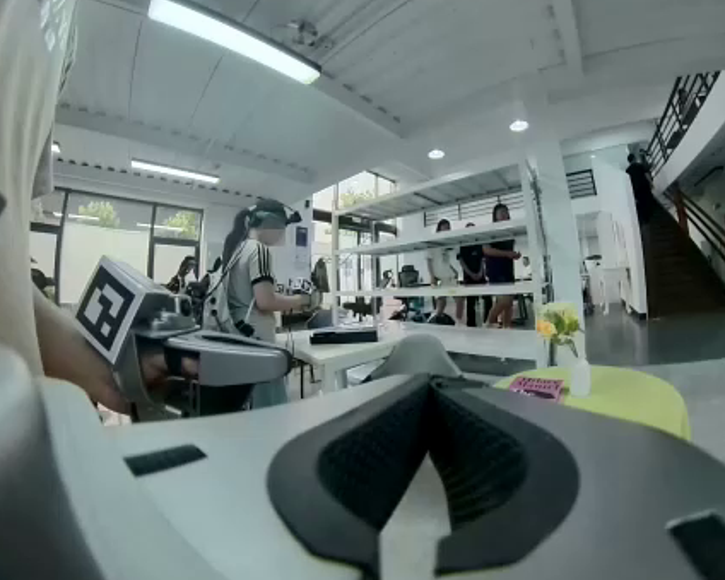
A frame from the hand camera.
<question>Depth estimate for the surface at (x=320, y=341), please. (in metres) Format: JSON</question>
<answer>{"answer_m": 1.58}</answer>
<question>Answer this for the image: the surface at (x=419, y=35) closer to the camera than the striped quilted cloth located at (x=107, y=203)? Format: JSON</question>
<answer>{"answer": null}</answer>
<question>Where in the image do you see the flowers, and how far from the camera (in metres)? Format: JSON</question>
<answer>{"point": [559, 322], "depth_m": 0.61}</answer>
<question>I need the actual distance from the surface at (x=358, y=71) to the surface at (x=206, y=98), not the on-screen one. (in metres) Format: JSON</question>
<answer>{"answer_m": 1.60}</answer>
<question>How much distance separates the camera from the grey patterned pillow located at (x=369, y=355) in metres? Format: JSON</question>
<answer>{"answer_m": null}</answer>
